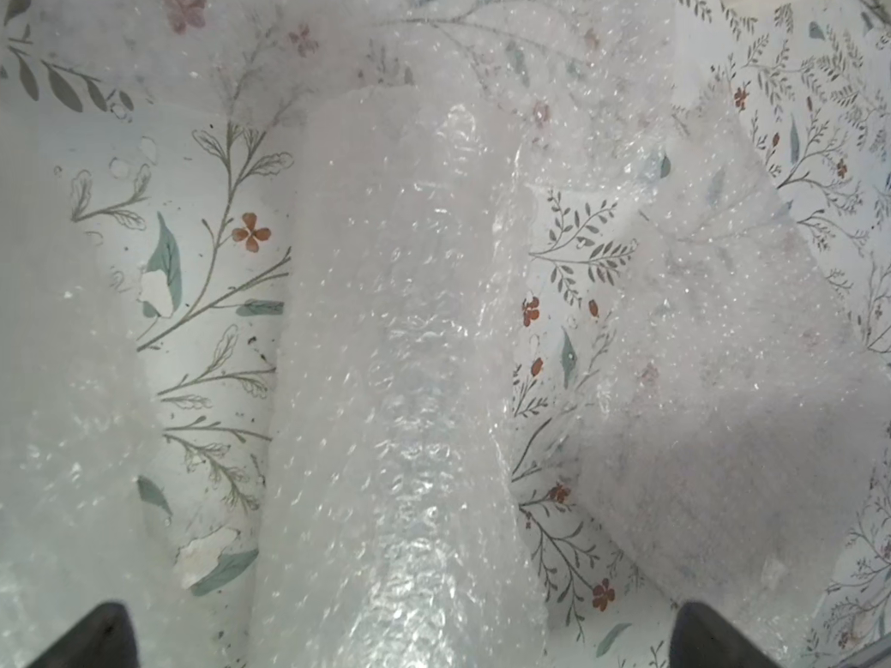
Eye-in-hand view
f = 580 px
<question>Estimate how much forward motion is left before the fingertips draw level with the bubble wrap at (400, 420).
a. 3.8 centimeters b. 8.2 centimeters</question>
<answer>b.</answer>
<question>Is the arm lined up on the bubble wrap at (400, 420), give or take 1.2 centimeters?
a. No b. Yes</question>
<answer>a.</answer>
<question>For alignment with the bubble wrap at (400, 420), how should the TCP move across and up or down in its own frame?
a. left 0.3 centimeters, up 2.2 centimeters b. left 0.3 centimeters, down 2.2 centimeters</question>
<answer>b.</answer>
